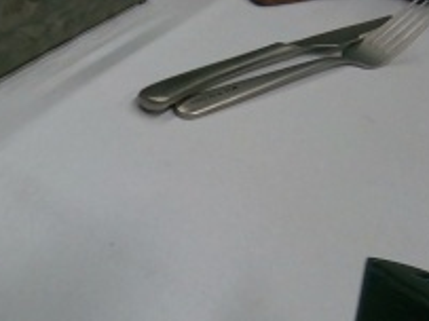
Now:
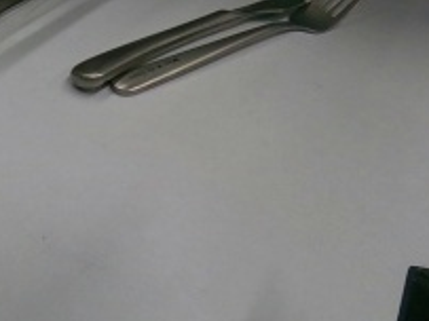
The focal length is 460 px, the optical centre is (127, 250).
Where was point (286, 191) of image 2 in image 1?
[336, 216]
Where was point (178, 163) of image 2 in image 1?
[235, 184]
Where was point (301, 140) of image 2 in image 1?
[351, 169]
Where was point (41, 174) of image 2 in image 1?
[109, 186]
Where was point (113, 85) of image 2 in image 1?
[176, 108]
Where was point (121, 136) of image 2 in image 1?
[182, 156]
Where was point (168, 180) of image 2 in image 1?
[224, 199]
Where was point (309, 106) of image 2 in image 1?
[360, 138]
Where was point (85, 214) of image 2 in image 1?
[149, 225]
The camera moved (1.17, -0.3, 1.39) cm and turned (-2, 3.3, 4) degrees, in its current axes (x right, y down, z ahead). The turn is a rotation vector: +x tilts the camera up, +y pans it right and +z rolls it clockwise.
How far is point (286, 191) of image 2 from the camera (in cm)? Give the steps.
Same point in image 1: (336, 216)
Lens distortion: small
Corrected for the turn = (336, 216) rotated by (2, -3.3, -4) degrees = (302, 188)
Shift in x = 302 - 286 = 16 px
Pixels from centre = 302 - 127 = 175 px
Depth = (focal length * move right - pixels from centre * move ahead) / shift = (460 * 1.17 - 175 * 1.39) / 16 = (538.2 - 243.25) / 16 = 294.95 / 16 = 18.4 cm
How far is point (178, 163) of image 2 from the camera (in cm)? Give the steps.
Same point in image 1: (235, 184)
Lens distortion: small
Corrected for the turn = (235, 184) rotated by (2, -3.3, -4) degrees = (203, 162)
Shift in x = 203 - 178 = 25 px
Pixels from centre = 203 - 127 = 76 px
Depth = (focal length * move right - pixels from centre * move ahead) / shift = (460 * 1.17 - 76 * 1.39) / 25 = (538.2 - 105.64) / 25 = 432.56 / 25 = 17.3 cm
